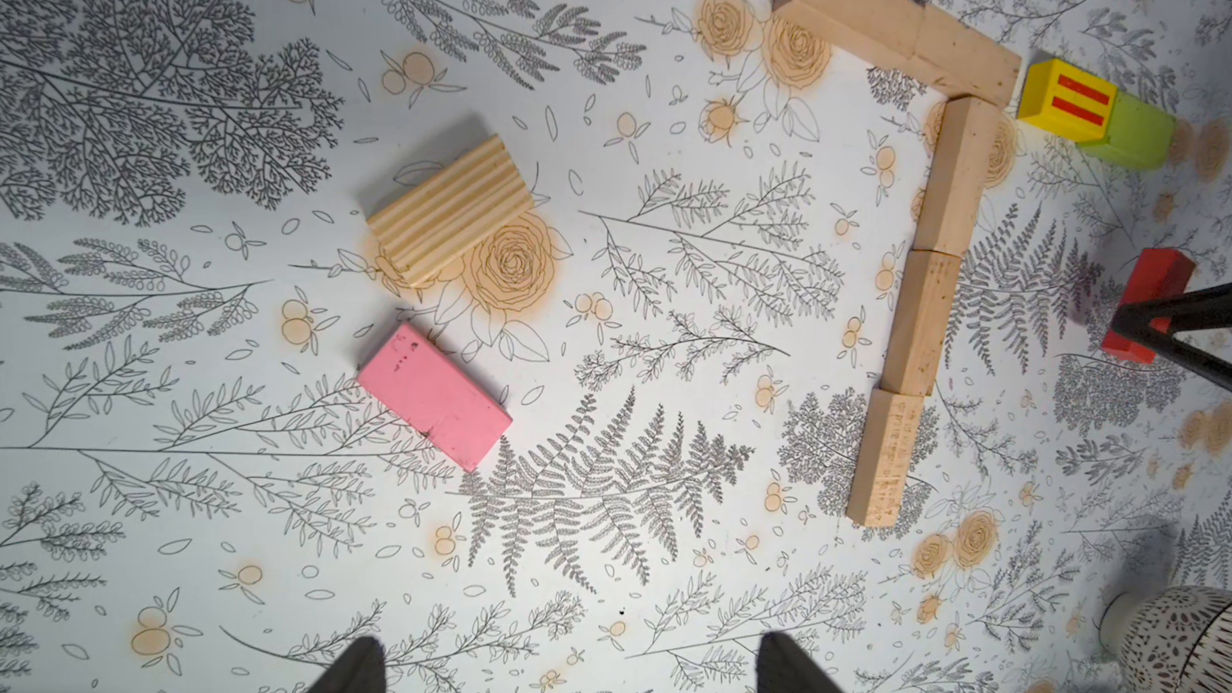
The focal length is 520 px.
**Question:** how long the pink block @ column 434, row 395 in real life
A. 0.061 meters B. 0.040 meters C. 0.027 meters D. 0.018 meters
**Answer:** A.

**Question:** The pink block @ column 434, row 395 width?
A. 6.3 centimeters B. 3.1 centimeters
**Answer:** B.

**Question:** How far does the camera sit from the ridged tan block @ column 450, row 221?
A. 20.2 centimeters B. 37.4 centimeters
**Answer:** A.

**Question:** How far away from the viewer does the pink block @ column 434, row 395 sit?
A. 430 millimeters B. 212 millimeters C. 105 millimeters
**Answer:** B.

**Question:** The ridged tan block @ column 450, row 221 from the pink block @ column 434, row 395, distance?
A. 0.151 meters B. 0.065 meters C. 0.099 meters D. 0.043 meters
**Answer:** B.

